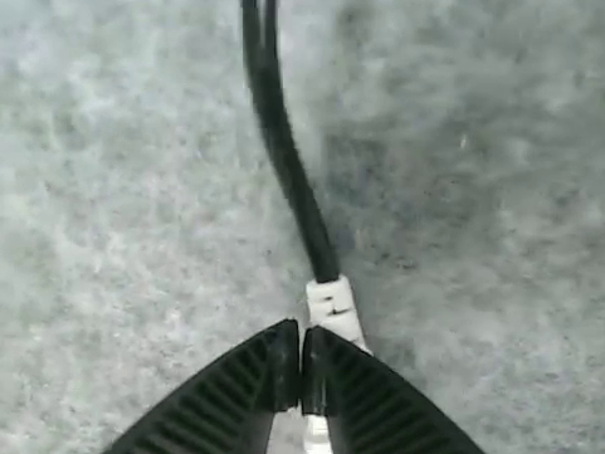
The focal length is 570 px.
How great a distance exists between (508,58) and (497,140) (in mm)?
15

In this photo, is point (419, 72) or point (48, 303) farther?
point (48, 303)

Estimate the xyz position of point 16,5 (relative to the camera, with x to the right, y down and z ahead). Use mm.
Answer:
(-50, -39, 106)

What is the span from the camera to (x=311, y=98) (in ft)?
0.353

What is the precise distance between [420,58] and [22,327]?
106 mm

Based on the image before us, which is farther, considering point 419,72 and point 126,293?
point 126,293

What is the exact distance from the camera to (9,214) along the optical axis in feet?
0.406

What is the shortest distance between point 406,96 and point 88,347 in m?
0.092

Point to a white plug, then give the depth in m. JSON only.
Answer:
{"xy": [336, 303], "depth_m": 0.123}

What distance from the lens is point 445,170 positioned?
111 millimetres

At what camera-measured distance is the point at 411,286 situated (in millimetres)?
122

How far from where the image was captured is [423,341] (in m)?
0.128

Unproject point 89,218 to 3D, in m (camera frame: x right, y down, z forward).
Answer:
(-0.044, -0.002, 0.123)

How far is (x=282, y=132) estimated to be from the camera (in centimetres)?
11.1

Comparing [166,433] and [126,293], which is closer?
[166,433]

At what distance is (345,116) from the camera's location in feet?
0.355

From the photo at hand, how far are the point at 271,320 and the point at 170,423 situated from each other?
0.129ft

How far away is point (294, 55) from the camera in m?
0.105

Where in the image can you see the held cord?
[277,136]
